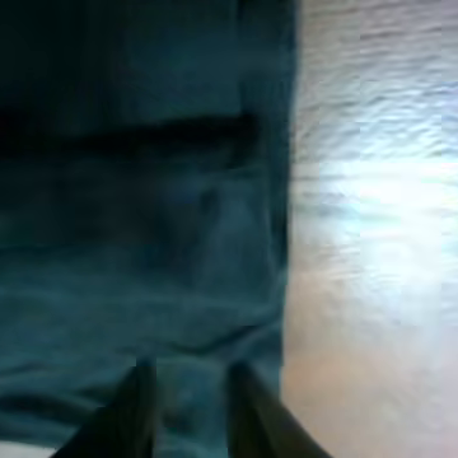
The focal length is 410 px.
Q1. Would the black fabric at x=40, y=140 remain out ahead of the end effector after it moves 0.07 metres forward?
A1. nope

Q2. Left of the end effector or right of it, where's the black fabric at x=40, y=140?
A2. left

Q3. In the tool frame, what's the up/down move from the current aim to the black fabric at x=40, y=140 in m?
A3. 0.046 up

